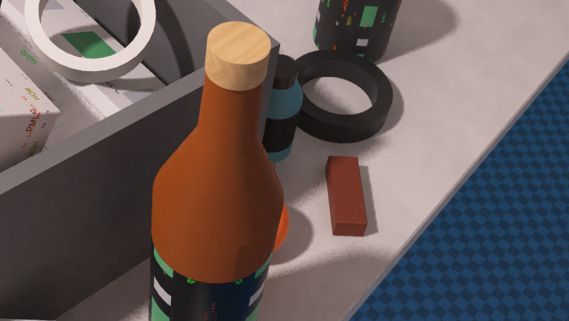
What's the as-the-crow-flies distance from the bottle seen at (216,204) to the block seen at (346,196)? about 279 millimetres
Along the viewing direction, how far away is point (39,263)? about 527 millimetres
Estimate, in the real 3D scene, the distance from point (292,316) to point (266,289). about 31 millimetres
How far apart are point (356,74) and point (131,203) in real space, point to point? about 319 millimetres
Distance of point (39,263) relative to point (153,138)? about 112 millimetres
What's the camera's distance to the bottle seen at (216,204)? about 419 millimetres
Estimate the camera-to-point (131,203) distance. about 564 millimetres
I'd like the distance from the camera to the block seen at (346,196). about 683 millimetres
